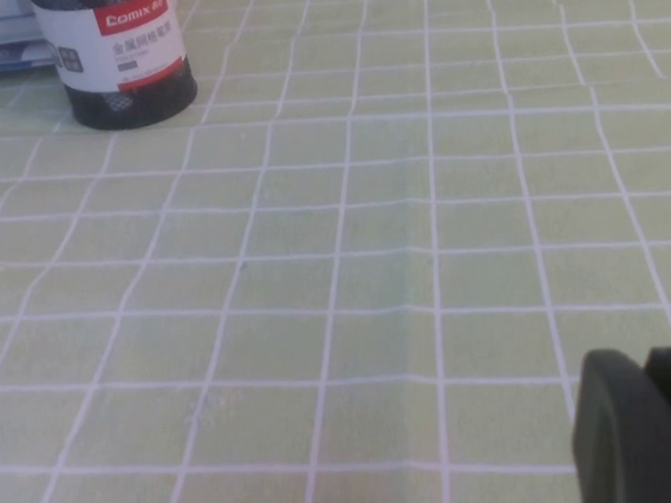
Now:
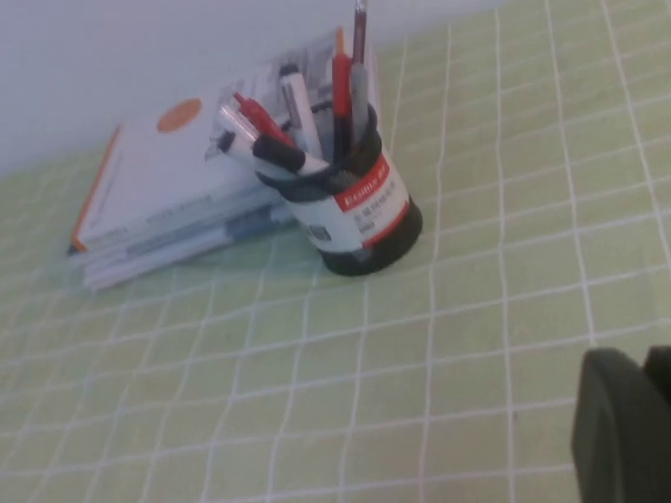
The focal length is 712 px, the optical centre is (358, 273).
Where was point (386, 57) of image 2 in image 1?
out of view
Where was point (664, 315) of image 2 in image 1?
[415, 197]
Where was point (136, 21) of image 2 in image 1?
out of view
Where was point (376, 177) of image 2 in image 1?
[149, 6]
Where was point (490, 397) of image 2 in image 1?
[222, 248]
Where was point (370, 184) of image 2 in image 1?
[140, 11]
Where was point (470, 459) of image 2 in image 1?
[182, 301]
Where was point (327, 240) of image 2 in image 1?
[78, 72]
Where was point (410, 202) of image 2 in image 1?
[186, 63]
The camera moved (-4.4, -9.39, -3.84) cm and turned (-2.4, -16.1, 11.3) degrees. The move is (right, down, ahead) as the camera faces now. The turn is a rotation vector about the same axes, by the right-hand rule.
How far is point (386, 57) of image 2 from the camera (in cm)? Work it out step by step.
In image 1: out of view, so can't triangulate
Depth by eye ≈ 73.3 cm
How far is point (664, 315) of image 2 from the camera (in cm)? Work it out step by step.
In image 1: (415, 197)
Lens distortion: small
Without the rotation = (415, 197) rotated by (2.4, 16.1, -11.3) degrees = (606, 130)
Parallax in y = 130 - 315 = -185 px
Pixels from centre = 130 - 273 = -143 px
Depth = (focal length × move down - pixels from centre × move ahead) / parallax = (712 × (-9.39) - (-143) × (-3.84)) / (-185) = (-6685.68 - 549.12) / (-185) = -7234.8 / (-185) = 39.1 cm
